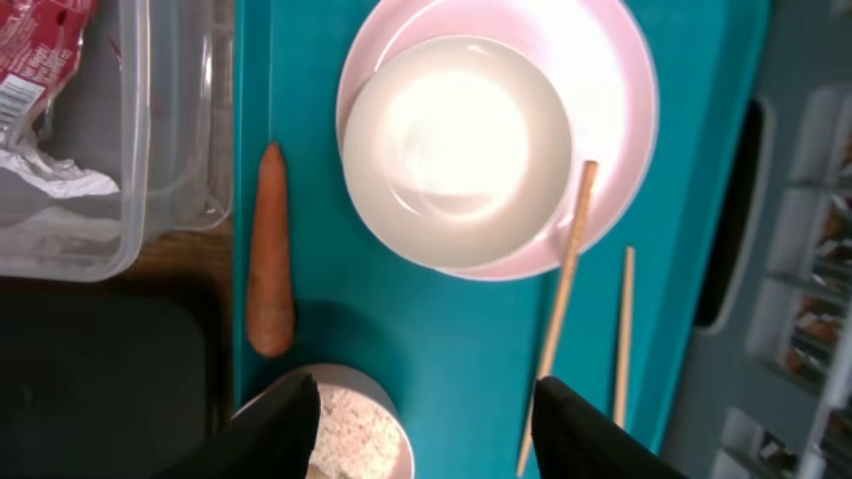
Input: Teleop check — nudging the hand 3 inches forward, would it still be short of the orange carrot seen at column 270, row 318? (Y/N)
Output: Y
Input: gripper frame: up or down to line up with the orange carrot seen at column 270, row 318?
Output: down
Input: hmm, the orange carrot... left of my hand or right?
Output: left
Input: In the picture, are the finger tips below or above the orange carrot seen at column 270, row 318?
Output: below
